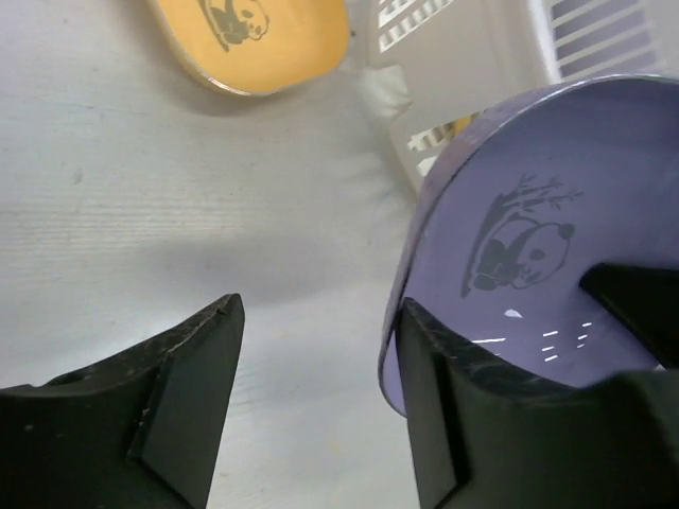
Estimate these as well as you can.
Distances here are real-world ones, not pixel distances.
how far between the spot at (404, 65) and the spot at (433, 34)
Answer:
roughly 3.3 cm
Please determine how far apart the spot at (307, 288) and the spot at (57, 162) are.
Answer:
roughly 17.5 cm
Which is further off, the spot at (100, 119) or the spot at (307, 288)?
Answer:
the spot at (307, 288)
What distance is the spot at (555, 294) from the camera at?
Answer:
roughly 18.8 cm
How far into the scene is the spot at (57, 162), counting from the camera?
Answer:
roughly 22.3 cm
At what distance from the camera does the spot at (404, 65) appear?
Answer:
roughly 30.9 cm
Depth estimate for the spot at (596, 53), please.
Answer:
roughly 46.6 cm
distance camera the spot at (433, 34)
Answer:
roughly 28.1 cm
